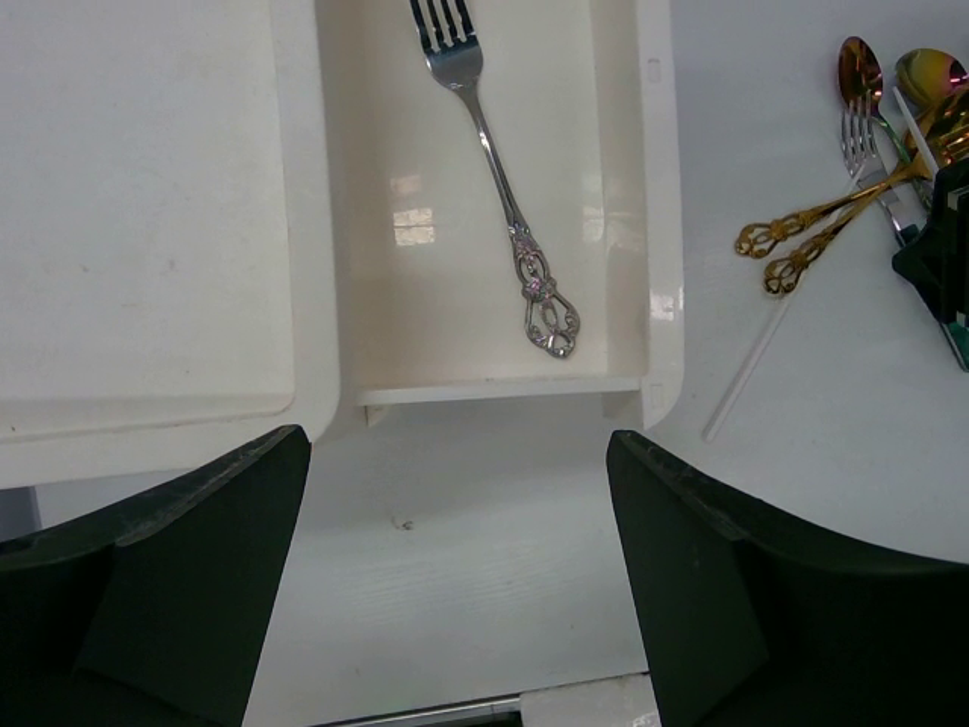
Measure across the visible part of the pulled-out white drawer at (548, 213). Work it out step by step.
Real size ≈ 12.7 cm
Edges: (335, 213), (680, 213)
Size in the image = 680 − 335 = 345 px
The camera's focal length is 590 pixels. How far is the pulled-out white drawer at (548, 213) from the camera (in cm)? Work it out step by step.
Depth = focal length × real size ÷ size in the image = 590 × 12.7 ÷ 345 = 21.7 cm
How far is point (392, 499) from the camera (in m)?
0.45
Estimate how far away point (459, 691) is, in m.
0.44
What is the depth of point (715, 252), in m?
0.44
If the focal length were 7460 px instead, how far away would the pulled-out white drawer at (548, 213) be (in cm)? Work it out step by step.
Depth = focal length × real size ÷ size in the image = 7460 × 12.7 ÷ 345 = 274.6 cm
